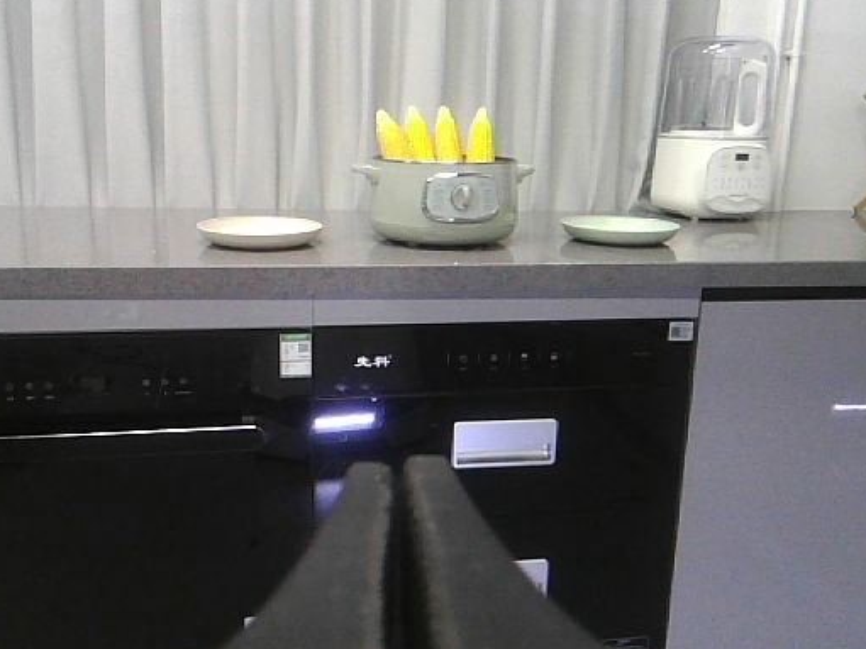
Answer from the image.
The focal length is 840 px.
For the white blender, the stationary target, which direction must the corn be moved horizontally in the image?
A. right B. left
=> A
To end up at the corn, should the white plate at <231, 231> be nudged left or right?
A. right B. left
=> A
